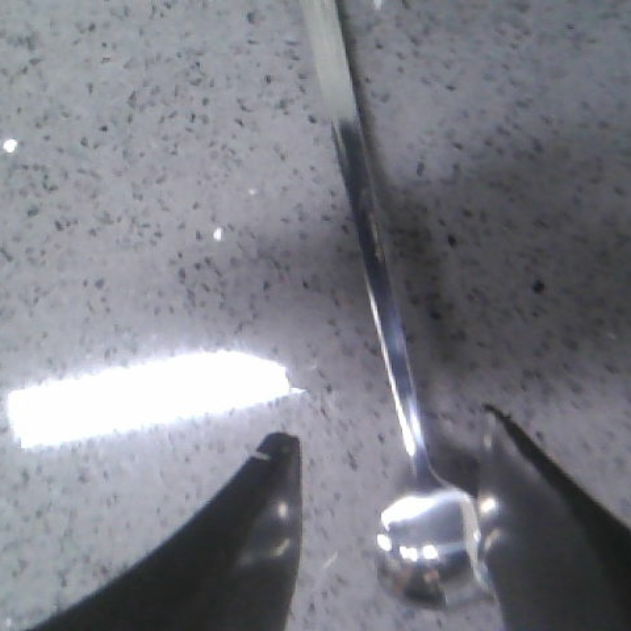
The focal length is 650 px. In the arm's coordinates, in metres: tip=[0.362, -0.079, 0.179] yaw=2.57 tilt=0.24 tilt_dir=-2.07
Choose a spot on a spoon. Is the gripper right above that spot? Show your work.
Spoon: pixel (430, 565)
Going straight down, the gripper lands at: (399, 387)
Offset right in the image ≈ 0.008 m
Offset up in the image ≈ -0.054 m
Image right, in the arm's axes = (cos(yaw), sin(yaw)) = (cos(2.57), sin(2.57)) = (-0.841, 0.541)
Image up, in the arm's axes = (-sin(yaw), cos(yaw)) = (-0.541, -0.841)
Move = offset right × image right + offset up × image up = 0.008 × (-0.841, 0.541) + (-0.054) × (-0.541, -0.841) = (0.022, 0.050) m
Goal = tip + move = (0.362, -0.079) + (0.022, 0.050) = (0.384, -0.029) m
Length of the move = √(0.022² + 0.050²) = 0.055 m
Lined up (within 0.02 m)? 0.055 ≥ 0.02, so no
